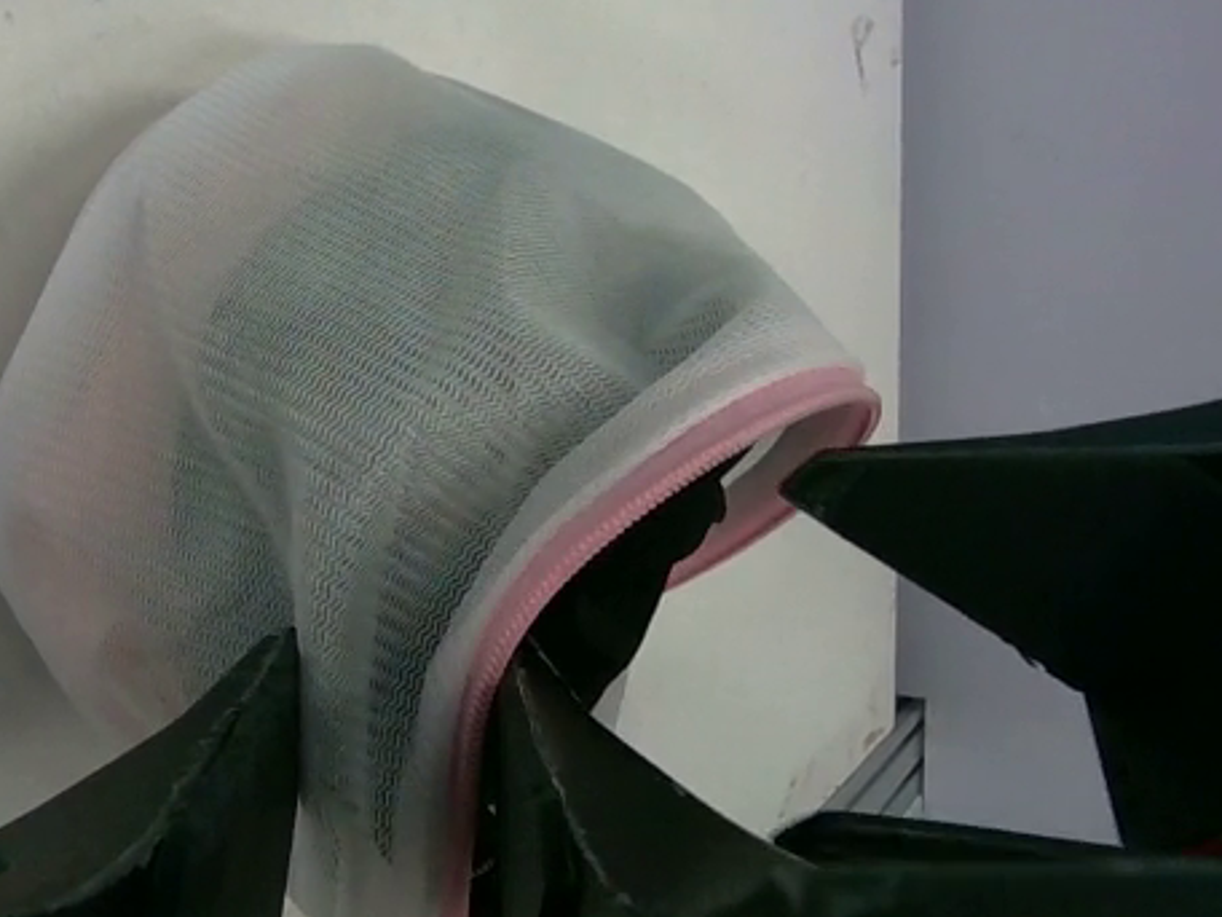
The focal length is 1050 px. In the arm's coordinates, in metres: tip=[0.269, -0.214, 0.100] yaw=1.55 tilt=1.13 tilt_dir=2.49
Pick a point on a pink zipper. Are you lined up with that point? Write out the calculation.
Pink zipper: pixel (807, 395)
Going straight down, the gripper lands at: (48, 585)
Offset right in the image ~ 0.027 m
Offset up in the image ~ 0.035 m
Image right, in the arm's axes = (cos(yaw), sin(yaw)) = (cos(1.55), sin(1.55)) = (0.021, 1.000)
Image up, in the arm's axes = (-sin(yaw), cos(yaw)) = (-1.000, 0.021)
Move = offset right * image right + offset up * image up = 0.027 * (0.021, 1.000) + 0.035 * (-1.000, 0.021) = (-0.034, 0.028) m
New position = tip + move = (0.269, -0.214) + (-0.034, 0.028) = (0.235, -0.186) m
Length of the move = sqrt((-0.034)**2 + 0.028**2) = 0.044 m
Lined up (within 0.02 m)? 0.044 >= 0.02, so no
